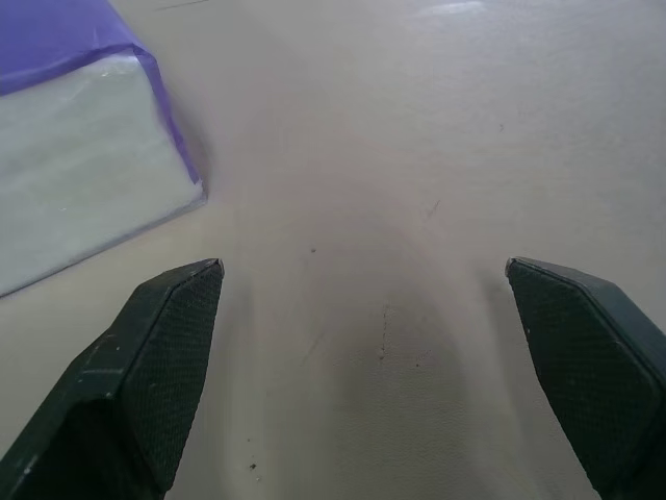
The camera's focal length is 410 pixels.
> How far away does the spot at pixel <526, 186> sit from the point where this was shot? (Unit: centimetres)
14.0 centimetres.
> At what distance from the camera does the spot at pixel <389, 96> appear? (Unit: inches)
7.0 inches.
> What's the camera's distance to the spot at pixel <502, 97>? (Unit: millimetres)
172 millimetres.
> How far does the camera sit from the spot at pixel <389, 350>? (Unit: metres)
0.109 metres.
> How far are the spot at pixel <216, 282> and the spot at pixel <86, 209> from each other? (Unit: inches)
2.1 inches.
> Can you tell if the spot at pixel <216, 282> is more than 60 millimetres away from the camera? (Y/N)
Y.
